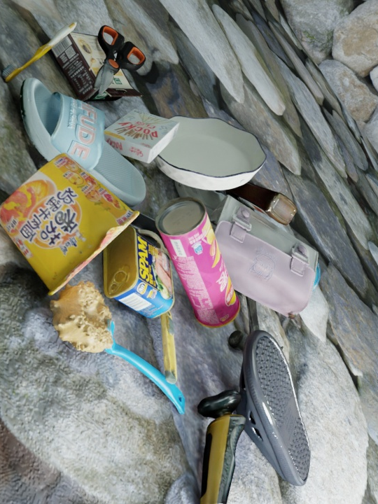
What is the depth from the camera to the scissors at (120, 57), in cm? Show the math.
Opposite edges: (103, 25), (102, 97)
Physical size across the line of sight: about 11.4 cm
Size in pixels = sqrt((103 - 102)^2 + (97 - 25)^2) = 72 px
Focal length: about 640 px
Depth = focal length * physical size / size in pixels = 640 * 11.4 / 72 = 101.3 cm
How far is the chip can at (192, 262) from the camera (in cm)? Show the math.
Opposite edges: (174, 199), (221, 326)
Physical size across the line of sight: about 19.1 cm
Size in pixels = sqrt((221 - 174)^2 + (326 - 199)^2) = 135 px
Depth = focal length * physical size / size in pixels = 640 * 19.1 / 135 = 90.5 cm
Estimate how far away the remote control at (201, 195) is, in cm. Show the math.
Opposite edges: (175, 185), (225, 198)
Physical size across the line of sight: about 9.4 cm
Size in pixels = sqrt((225 - 175)^2 + (198 - 185)^2) = 52 px
Depth = focal length * physical size / size in pixels = 640 * 9.4 / 52 = 115.7 cm
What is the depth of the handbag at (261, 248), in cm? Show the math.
Opposite edges: (215, 230), (317, 284)
Physical size across the line of sight: about 19.5 cm
Size in pixels = sqrt((317 - 215)^2 + (284 - 230)^2) = 115 px
Depth = focal length * physical size / size in pixels = 640 * 19.5 / 115 = 108.5 cm
